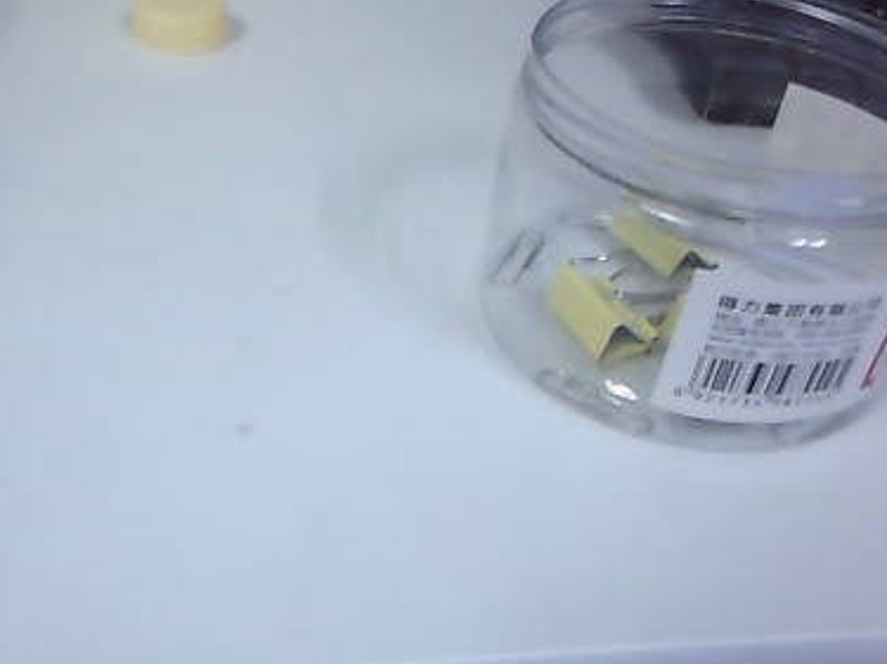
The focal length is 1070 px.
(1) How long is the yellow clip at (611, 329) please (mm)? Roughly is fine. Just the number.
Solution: 23
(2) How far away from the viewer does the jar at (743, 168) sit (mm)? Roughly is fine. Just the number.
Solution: 204
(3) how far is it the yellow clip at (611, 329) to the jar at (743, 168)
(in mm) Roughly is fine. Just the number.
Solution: 44
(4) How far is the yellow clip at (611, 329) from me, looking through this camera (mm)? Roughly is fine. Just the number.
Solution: 232
